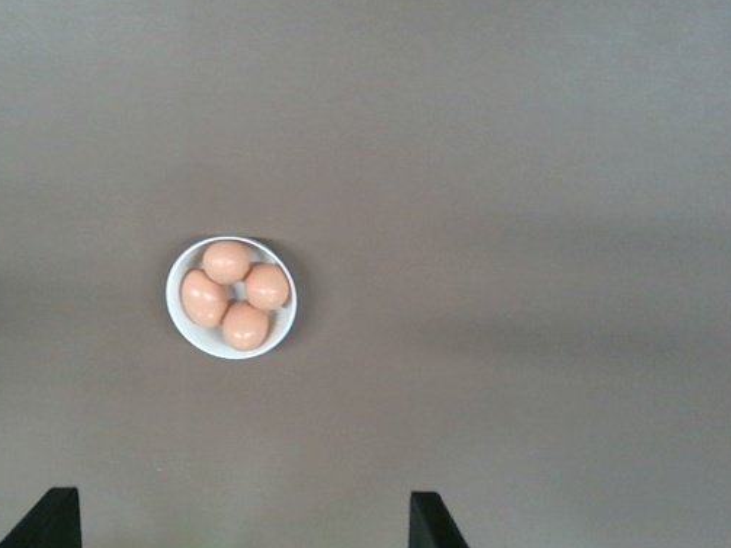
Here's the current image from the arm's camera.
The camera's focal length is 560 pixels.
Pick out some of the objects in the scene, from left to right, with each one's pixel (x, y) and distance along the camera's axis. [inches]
1. brown egg: [205, 303]; 20.4 in
2. white bowl: [211, 342]; 21.2 in
3. brown egg: [224, 262]; 19.5 in
4. brown egg: [244, 327]; 20.3 in
5. brown egg: [266, 287]; 19.8 in

